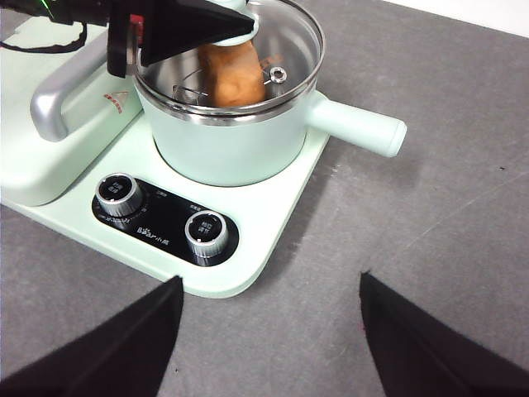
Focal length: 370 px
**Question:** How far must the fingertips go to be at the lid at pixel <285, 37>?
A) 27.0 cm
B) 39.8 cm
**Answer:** A) 27.0 cm

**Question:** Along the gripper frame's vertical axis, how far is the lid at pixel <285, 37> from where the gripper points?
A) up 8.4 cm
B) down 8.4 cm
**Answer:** A) up 8.4 cm

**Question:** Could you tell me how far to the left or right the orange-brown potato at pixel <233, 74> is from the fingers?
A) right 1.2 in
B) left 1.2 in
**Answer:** B) left 1.2 in

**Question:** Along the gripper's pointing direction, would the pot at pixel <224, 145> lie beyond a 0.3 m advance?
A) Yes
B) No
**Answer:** B) No

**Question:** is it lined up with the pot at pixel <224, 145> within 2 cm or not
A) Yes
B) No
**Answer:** B) No

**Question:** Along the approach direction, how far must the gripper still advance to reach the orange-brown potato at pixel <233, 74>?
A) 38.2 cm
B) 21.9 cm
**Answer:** B) 21.9 cm

